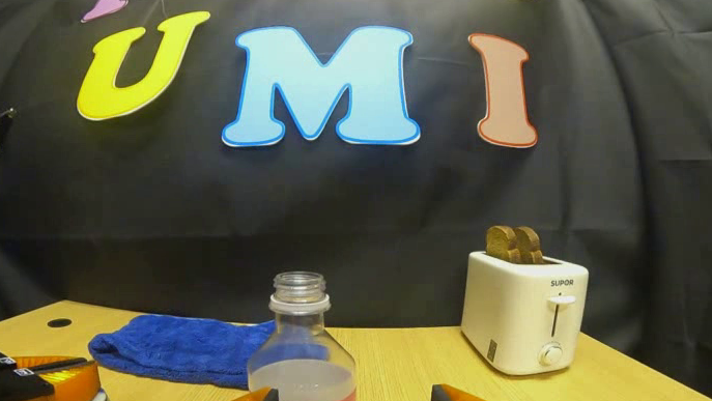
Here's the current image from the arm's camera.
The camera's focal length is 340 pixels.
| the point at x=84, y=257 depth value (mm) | 551 |
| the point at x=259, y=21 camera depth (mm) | 619 |
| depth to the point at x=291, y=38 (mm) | 607 |
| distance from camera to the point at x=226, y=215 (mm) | 570 |
